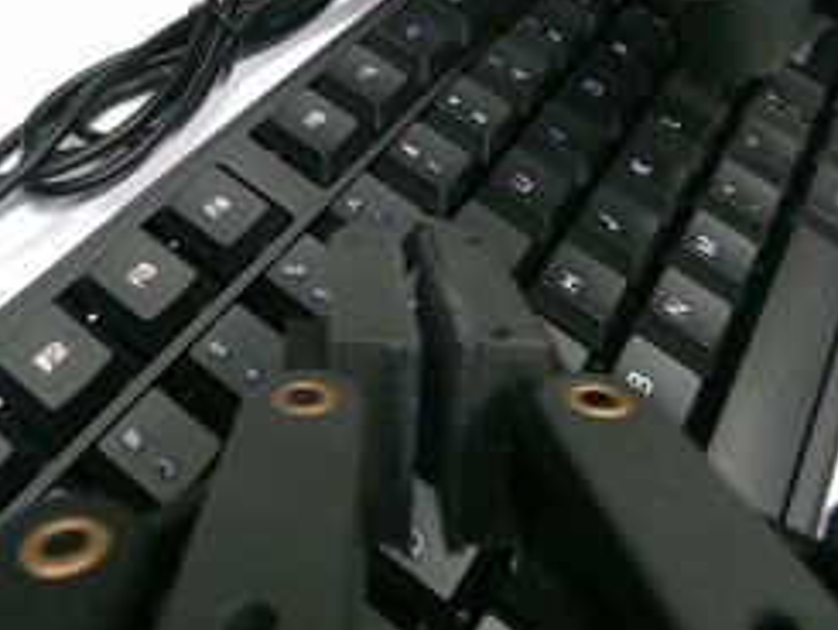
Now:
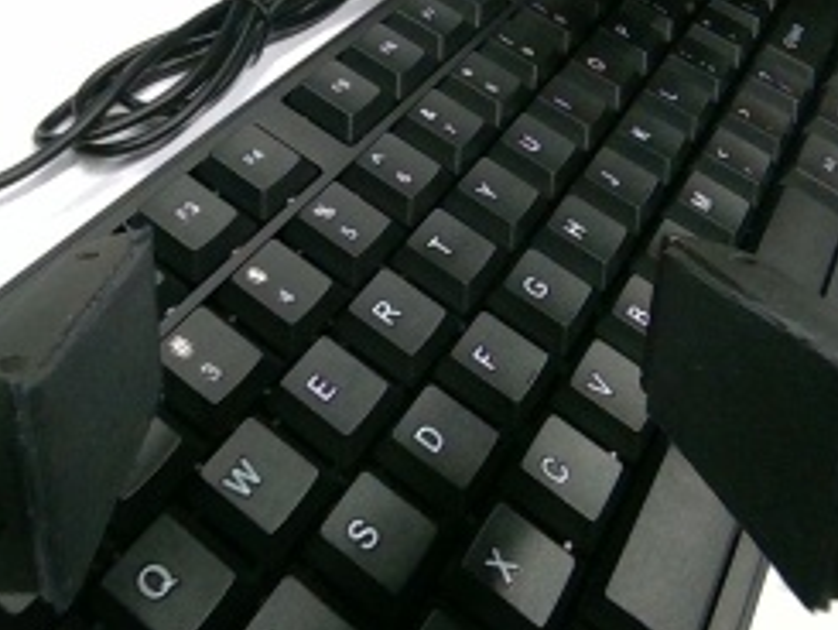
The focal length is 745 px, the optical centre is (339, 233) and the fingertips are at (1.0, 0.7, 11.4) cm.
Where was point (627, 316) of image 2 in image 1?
[627, 383]
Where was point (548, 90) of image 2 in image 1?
[541, 119]
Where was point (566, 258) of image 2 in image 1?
[559, 316]
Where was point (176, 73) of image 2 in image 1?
[136, 97]
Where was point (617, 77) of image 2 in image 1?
[615, 102]
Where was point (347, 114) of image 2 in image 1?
[320, 152]
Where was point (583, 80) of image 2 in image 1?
[579, 106]
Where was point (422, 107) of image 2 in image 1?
[404, 142]
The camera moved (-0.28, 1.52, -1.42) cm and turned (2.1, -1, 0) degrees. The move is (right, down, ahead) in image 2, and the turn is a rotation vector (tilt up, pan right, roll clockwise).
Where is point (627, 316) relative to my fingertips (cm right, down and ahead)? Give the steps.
In image 1: (627, 383)
Lens distortion: small
Corrected for the turn = (627, 383) rotated by (-2.1, 1, 0) degrees = (644, 413)
Shift in y = 413 - 316 = 97 px
Pixels from centre = 413 - 233 = 180 px
Depth = (focal length * move down - pixels from centre * move ahead) / shift = (745 * 1.52 - 180 * (-1.42)) / 97 = (1132.4 - (-255.6)) / 97 = 1388 / 97 = 14.3 cm
Right of the camera = (x - centre x) * depth / focal length = (627 - 339) * 14.3 / 745 = 5.5 cm
Down from the camera = (y - centre y) * depth / focal length = (316 - 233) * 14.3 / 745 = 1.6 cm
From the fingertips = (right, down, depth) - fingertips = (5.5, 1.6, 14.3) - (1.0, 0.7, 11.4) = (4.5, 0.9, 2.9) cm
Is that point where the fingertips would close? no
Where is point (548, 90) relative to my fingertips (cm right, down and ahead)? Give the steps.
In image 1: (541, 119)
Lens distortion: small
Corrected for the turn = (541, 119) rotated by (-2.1, 1, 0) degrees = (554, 146)
Shift in y = 146 - 90 = 56 px
Pixels from centre = 146 - 233 = -87 px
Depth = (focal length * move down - pixels from centre * move ahead) / shift = (745 * 1.52 - (-87) * (-1.42)) / 56 = (1132.4 - 123.54) / 56 = 1008.86 / 56 = 18.0 cm
Right of the camera = (x - centre x) * depth / focal length = (548 - 339) * 18.0 / 745 = 5.0 cm
Down from the camera = (y - centre y) * depth / focal length = (90 - 233) * 18.0 / 745 = -3.5 cm
From the fingertips = (right, down, depth) - fingertips = (5.0, -3.5, 18.0) - (1.0, 0.7, 11.4) = (4.0, -4.2, 6.6) cm
Is that point where the fingertips would close? no
